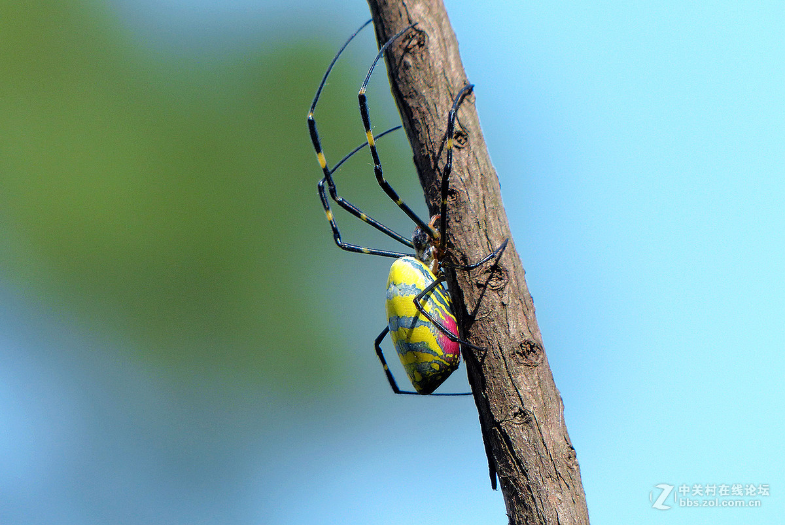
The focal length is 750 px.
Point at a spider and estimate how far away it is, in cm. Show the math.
Location: (408, 272)
Opposite edges: (352, 36), (439, 395)
Size in the image = √((439 − 352)² + (395 − 36)²) = 369 px
Physical size ≈ 5.8 cm
Depth = focal length × physical size ÷ size in the image = 750 × 5.8 ÷ 369 = 11.8 cm
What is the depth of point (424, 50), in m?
0.091
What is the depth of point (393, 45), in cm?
9.2
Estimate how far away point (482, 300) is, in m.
0.095
